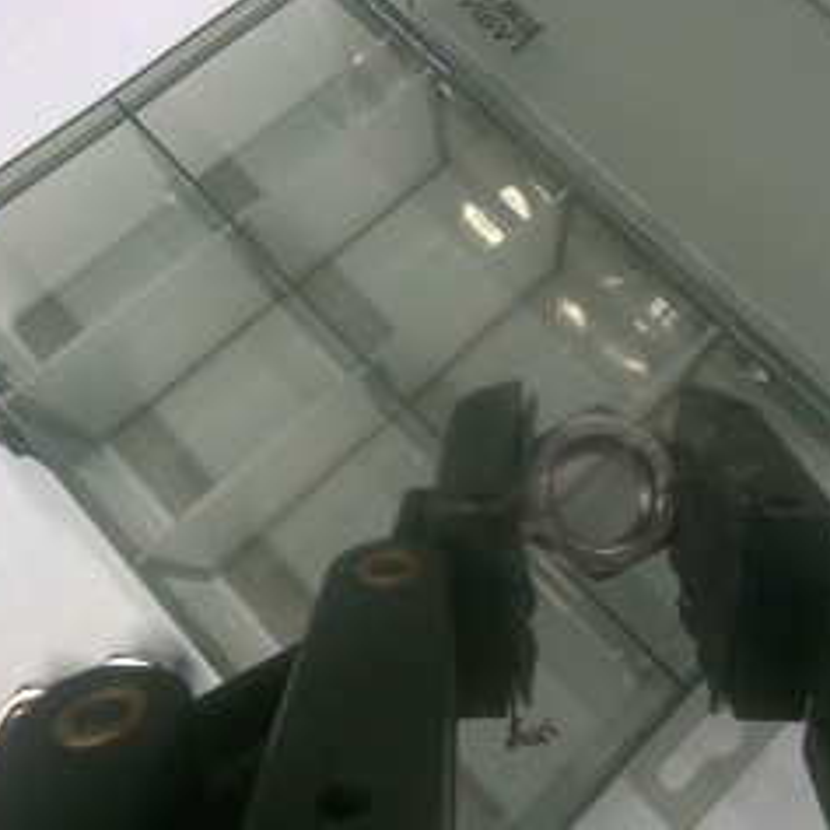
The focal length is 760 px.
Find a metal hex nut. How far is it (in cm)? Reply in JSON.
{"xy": [642, 530], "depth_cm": 10.1}
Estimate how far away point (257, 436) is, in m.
0.206
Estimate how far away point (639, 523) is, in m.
0.101
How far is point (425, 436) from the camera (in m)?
0.206
